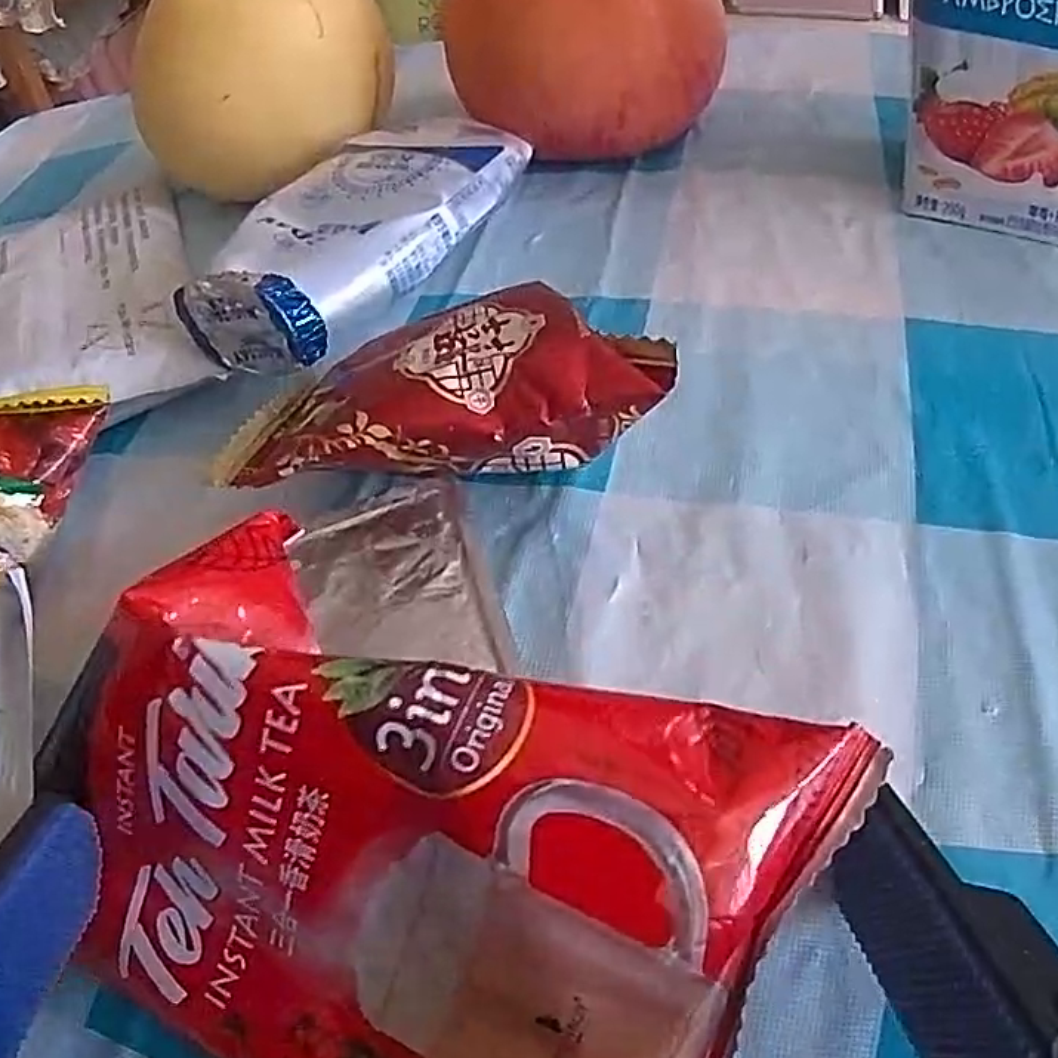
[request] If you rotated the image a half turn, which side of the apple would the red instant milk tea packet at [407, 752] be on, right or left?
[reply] right
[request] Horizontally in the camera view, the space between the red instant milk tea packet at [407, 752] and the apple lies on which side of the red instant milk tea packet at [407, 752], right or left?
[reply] right
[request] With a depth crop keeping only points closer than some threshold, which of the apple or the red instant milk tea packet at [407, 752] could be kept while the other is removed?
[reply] the red instant milk tea packet
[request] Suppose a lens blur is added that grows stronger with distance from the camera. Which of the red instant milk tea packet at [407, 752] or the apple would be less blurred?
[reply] the red instant milk tea packet
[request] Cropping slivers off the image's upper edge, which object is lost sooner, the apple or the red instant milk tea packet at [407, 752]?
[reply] the apple
